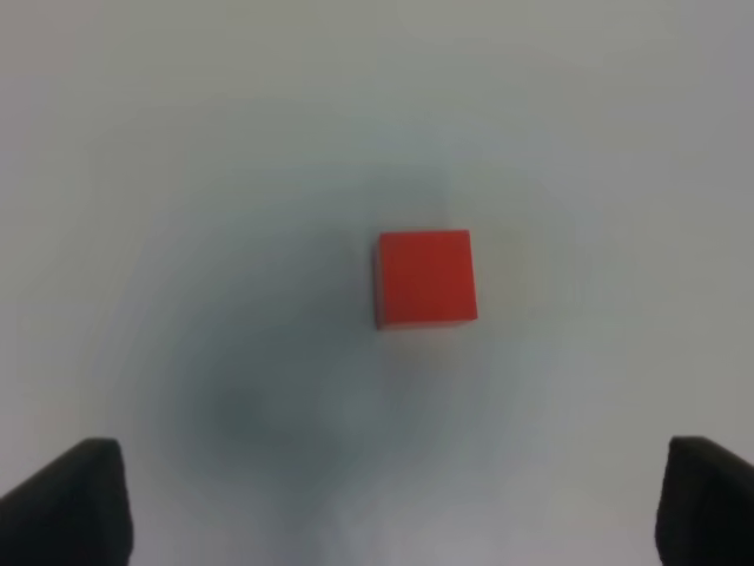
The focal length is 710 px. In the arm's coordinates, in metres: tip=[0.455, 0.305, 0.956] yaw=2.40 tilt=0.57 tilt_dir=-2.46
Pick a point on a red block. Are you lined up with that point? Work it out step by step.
Red block: pixel (425, 270)
Spot straight below the gripper: (348, 425)
Error right in the picture ≈ 0.032 m
Error up in the picture ≈ 0.066 m
Picture right, in the arm's axes = (cos(yaw), sin(yaw)) = (cos(2.40), sin(2.40)) = (-0.737, 0.675)
Picture up, in the arm's axes = (-sin(yaw), cos(yaw)) = (-0.675, -0.737)
Move = error right · picture right + error up · picture up = 0.032 · (-0.737, 0.675) + 0.066 · (-0.675, -0.737) = (-0.068, -0.027) m
Goal = tip + move = (0.455, 0.305) + (-0.068, -0.027) = (0.387, 0.278) m
Length of the move = √((-0.068)² + (-0.027)²) = 0.073 m
Lined up (within 0.02 m)? 0.073 ≥ 0.02, so no
